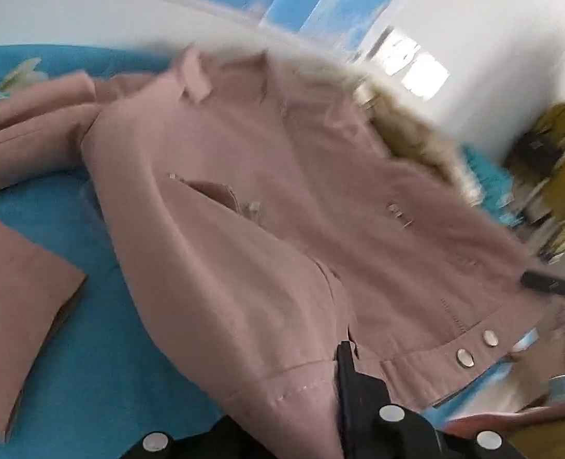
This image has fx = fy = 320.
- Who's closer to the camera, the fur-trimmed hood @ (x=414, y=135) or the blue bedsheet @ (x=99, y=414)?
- Of the blue bedsheet @ (x=99, y=414) and the fur-trimmed hood @ (x=414, y=135), the one nearer the lens is the blue bedsheet.
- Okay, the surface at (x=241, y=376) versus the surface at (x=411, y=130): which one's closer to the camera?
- Between the surface at (x=241, y=376) and the surface at (x=411, y=130), the one more in the foreground is the surface at (x=241, y=376).
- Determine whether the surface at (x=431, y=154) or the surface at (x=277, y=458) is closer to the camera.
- For the surface at (x=431, y=154) versus the surface at (x=277, y=458), closer to the camera is the surface at (x=277, y=458).
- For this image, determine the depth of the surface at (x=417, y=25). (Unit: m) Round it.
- The surface at (x=417, y=25) sits 0.53m from the camera.
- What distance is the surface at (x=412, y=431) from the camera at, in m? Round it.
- The depth of the surface at (x=412, y=431) is 0.06m.
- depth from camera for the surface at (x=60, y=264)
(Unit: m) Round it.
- Looking through the camera, the surface at (x=60, y=264) is about 0.16m away.
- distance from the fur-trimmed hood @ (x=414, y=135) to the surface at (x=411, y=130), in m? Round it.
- From the fur-trimmed hood @ (x=414, y=135) to the surface at (x=411, y=130) it is 0.01m.
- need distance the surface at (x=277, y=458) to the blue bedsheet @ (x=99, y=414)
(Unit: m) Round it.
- A straight line from the surface at (x=277, y=458) to the blue bedsheet @ (x=99, y=414) would be 0.11m long.
